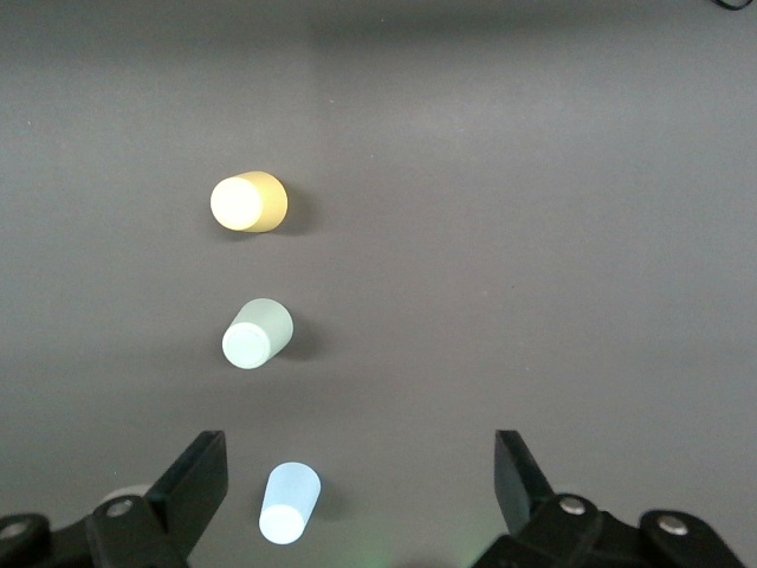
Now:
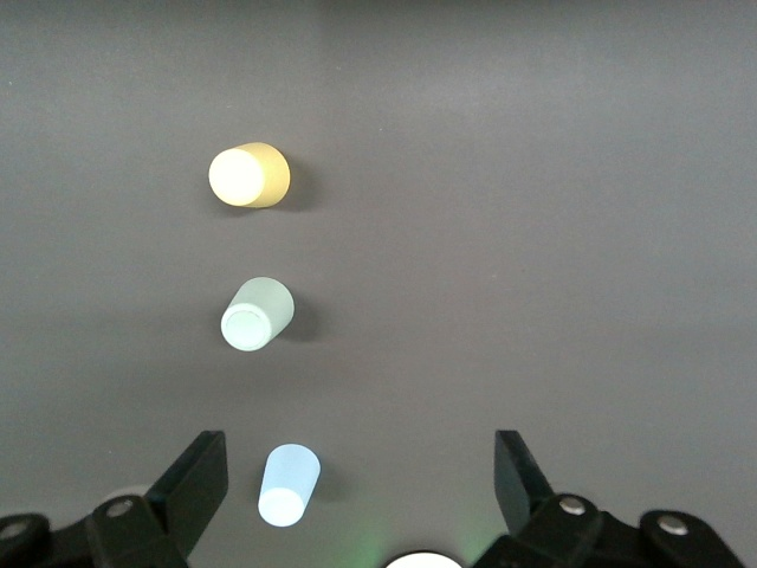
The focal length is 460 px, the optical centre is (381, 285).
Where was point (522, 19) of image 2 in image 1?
[501, 52]
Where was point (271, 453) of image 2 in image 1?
[272, 472]
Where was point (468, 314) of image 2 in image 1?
[461, 330]
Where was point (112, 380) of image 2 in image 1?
[119, 401]
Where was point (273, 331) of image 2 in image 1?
[273, 350]
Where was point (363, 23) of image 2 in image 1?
[353, 59]
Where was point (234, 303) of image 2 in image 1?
[235, 323]
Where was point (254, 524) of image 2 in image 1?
[255, 542]
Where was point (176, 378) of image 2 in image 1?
[180, 398]
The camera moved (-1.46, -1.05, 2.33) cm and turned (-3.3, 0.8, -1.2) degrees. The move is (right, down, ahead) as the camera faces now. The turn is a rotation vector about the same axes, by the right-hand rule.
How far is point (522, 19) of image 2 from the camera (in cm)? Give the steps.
In image 1: (501, 52)
Lens distortion: small
With the camera's turn undone = (501, 52) rotated by (3.3, -0.8, 1.2) degrees = (503, 21)
Shift in x = 503 - 522 = -19 px
Pixels from centre = 503 - 381 = 122 px
Depth = (focal length · move right - pixels from centre · move ahead) / shift = (460 · (-1.46) - 122 · 2.33) / (-19) = (-671.6 - 284.26) / (-19) = -955.86 / (-19) = 50.3 cm
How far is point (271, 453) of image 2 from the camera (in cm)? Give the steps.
In image 1: (272, 472)
Lens distortion: small
With the camera's turn undone = (272, 472) rotated by (3.3, -0.8, 1.2) degrees = (264, 440)
Shift in y = 440 - 453 = -13 px
Pixels from centre = 440 - 285 = 155 px
Depth = (focal length · move down - pixels from centre · move ahead) / shift = (460 · (-1.05) - 155 · 2.33) / (-13) = (-483 - 361.15) / (-13) = -844.15 / (-13) = 64.9 cm
